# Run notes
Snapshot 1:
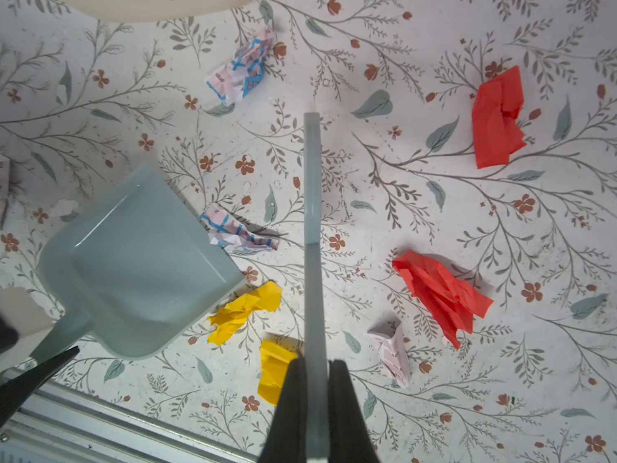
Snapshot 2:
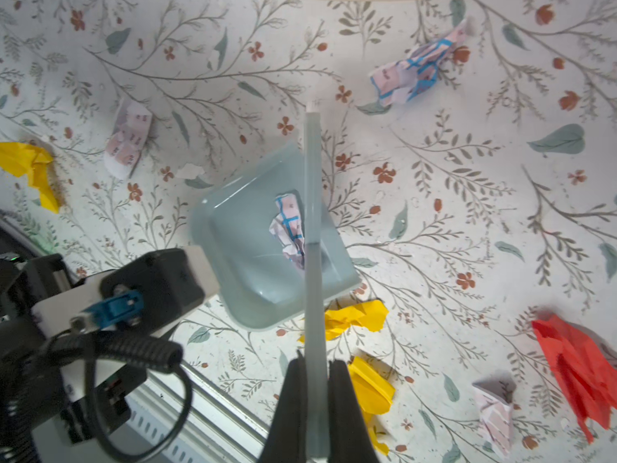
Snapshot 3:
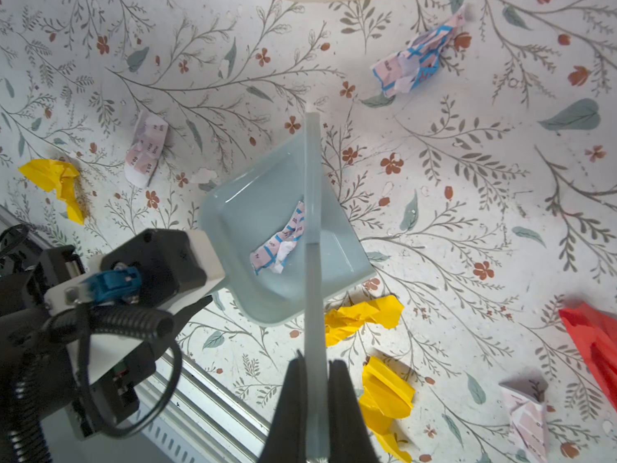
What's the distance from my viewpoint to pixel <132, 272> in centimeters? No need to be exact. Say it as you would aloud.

Thirteen centimetres

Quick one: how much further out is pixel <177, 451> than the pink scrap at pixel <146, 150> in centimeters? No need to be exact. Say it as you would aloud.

Seven centimetres

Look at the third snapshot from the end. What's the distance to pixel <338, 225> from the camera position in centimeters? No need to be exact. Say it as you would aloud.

Twenty-five centimetres

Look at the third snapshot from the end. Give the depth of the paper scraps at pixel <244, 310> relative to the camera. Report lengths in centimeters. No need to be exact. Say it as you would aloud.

Twenty-seven centimetres

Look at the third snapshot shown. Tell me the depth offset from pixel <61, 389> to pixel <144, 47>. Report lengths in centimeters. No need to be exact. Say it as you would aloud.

Thirteen centimetres

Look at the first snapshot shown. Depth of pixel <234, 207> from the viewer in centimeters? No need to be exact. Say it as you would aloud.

Twenty-six centimetres

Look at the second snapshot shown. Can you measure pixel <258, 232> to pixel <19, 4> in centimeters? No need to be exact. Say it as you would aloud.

Thirty-four centimetres

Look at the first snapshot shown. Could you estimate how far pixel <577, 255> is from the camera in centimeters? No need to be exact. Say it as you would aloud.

Twenty-three centimetres

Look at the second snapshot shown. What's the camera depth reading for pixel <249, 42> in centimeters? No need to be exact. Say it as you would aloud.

Twenty-three centimetres

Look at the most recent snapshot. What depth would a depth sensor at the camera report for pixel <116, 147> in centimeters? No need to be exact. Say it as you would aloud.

Thirty-two centimetres

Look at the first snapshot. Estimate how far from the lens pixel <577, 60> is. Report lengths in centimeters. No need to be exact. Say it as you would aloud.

Twenty centimetres

